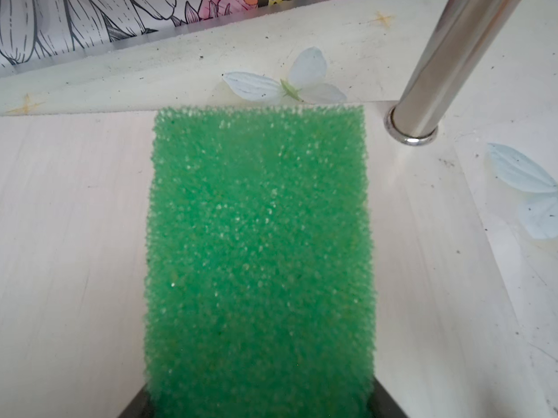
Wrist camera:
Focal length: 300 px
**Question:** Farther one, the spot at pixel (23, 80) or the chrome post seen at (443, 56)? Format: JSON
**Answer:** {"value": "spot at pixel (23, 80)"}

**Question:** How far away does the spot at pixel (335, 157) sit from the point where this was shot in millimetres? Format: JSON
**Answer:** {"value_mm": 95}

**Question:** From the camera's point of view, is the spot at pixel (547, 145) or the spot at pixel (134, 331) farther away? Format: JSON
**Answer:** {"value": "spot at pixel (547, 145)"}

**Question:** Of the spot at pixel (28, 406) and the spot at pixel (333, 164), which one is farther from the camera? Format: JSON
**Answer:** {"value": "spot at pixel (28, 406)"}

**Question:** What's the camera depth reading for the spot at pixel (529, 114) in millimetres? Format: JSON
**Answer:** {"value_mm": 285}

